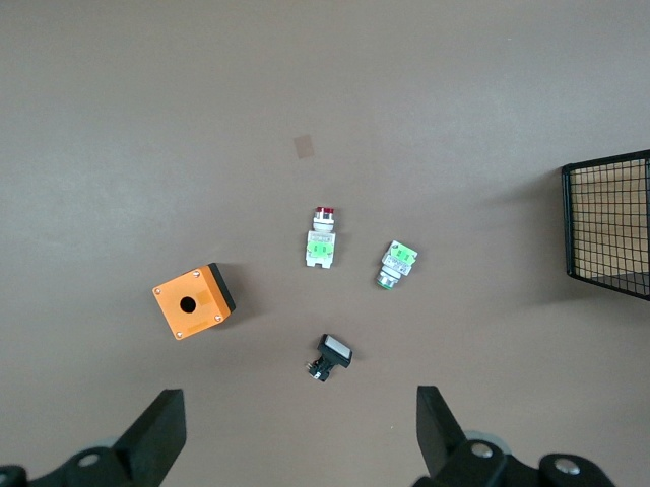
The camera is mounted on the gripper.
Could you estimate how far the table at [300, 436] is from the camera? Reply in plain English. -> Measured from the camera, the table at [300, 436] is 60.0 cm away.
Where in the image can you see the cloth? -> I can't tell, because I don't see any cloth.
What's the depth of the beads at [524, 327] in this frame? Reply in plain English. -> This photo doesn't show any beads.
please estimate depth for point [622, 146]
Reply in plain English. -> The camera is separated from point [622, 146] by 53.6 cm.
